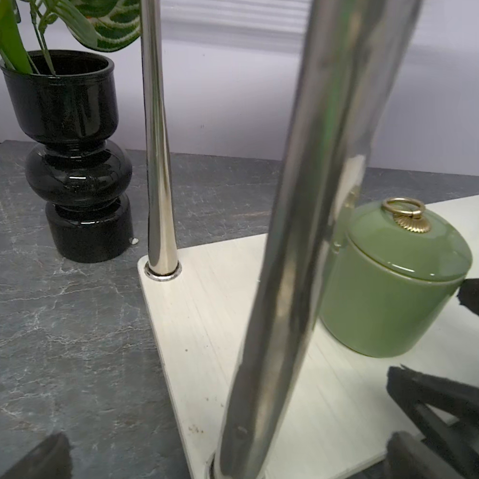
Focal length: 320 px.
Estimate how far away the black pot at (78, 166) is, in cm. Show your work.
Real size ≈ 8.8 cm
Edge pixels: (25, 165), (116, 145)
Size in the image = √((116 - 25)² + (165 - 145)²) = 93 px
Depth = focal length × real size / size in the image = 320 × 8.8 / 93 = 30.3 cm
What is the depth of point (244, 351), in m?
0.096
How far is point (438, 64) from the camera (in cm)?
54.8
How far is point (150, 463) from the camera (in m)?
0.225
